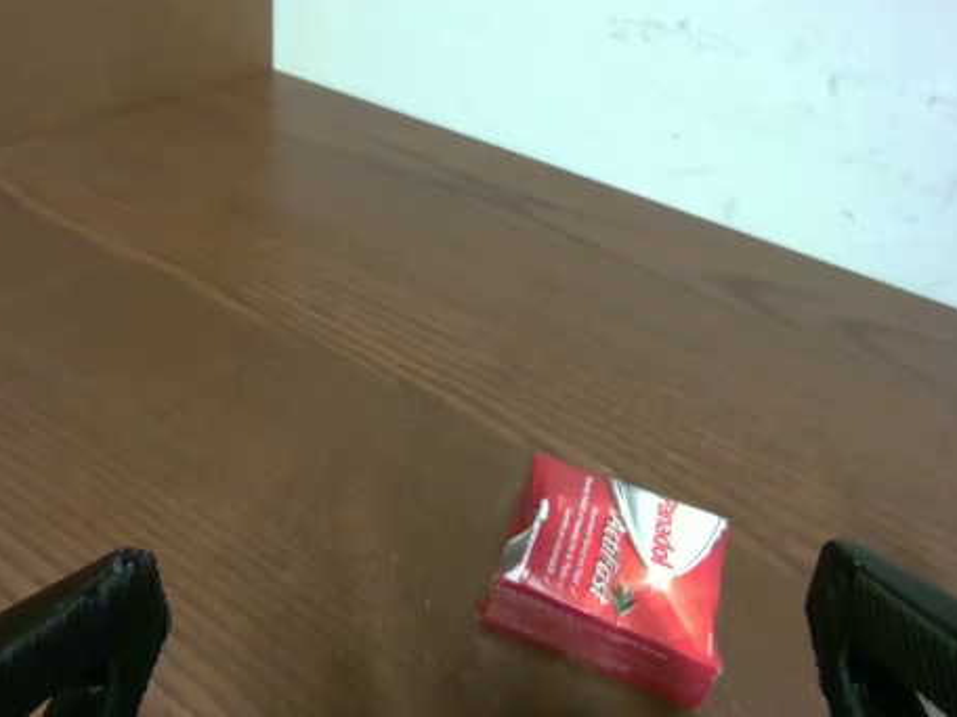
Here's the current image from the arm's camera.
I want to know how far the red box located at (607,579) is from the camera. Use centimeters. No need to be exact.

25 centimeters

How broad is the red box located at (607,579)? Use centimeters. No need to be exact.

8 centimeters

